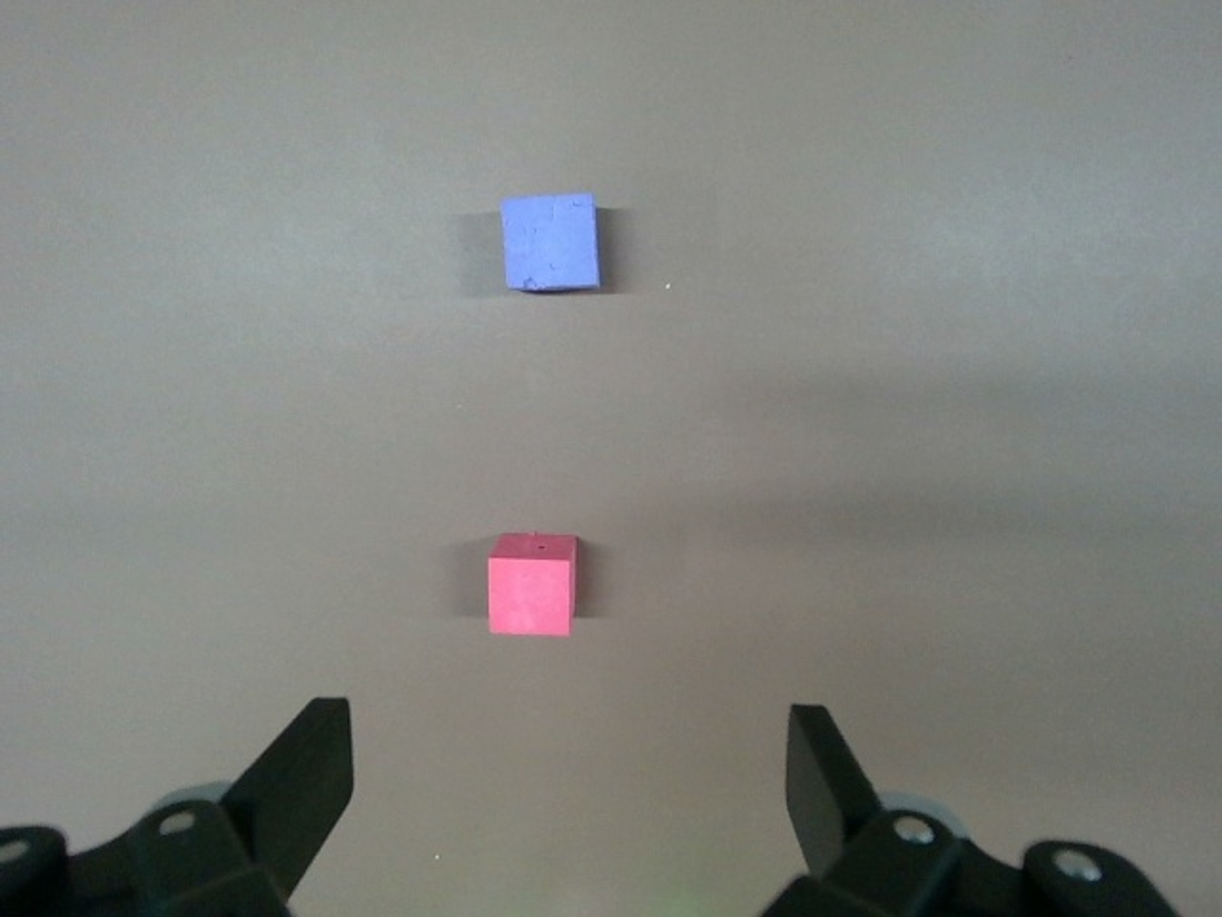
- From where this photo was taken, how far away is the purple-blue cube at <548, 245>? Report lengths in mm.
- I'd say 493 millimetres.
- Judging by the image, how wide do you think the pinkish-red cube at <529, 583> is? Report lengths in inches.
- About 2.5 inches across.
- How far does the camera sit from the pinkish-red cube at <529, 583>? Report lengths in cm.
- That's 54.1 centimetres.
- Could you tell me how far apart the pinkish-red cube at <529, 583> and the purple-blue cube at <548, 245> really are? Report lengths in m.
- roughly 0.238 metres
